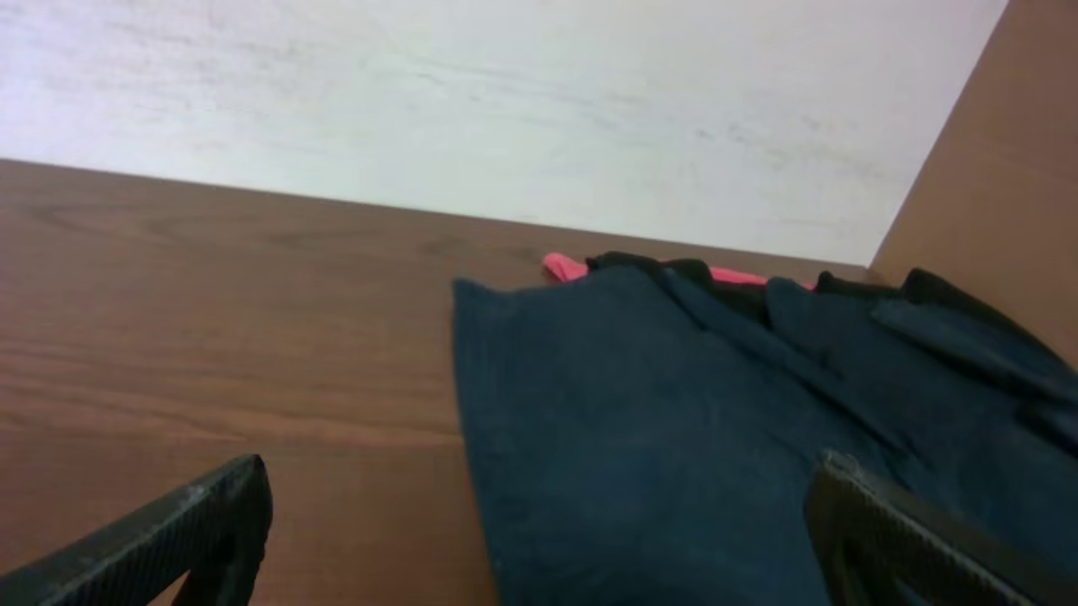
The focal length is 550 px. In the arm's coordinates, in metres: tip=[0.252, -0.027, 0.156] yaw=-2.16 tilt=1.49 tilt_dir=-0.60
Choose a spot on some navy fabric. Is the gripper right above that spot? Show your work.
Navy fabric: at (657, 411)
Going straight down, the gripper lands: below the image
Offset right in the image ~ 0.101 m
Offset up in the image ~ 0.211 m
Image right, in the arm's axes = (cos(yaw), sin(yaw)) = (cos(-2.16), sin(-2.16)) = (-0.556, -0.831)
Image up, in the arm's axes = (-sin(yaw), cos(yaw)) = (0.831, -0.556)
Move = offset right * image right + offset up * image up = 0.101 * (-0.556, -0.831) + 0.211 * (0.831, -0.556) = (0.119, -0.201) m
Goal = tip + move = (0.252, -0.027) + (0.119, -0.201) = (0.371, -0.228) m
Length of the move = sqrt(0.119**2 + (-0.201)**2) = 0.234 m
Lined up (within 0.02 m)? 0.234 >= 0.02, so no
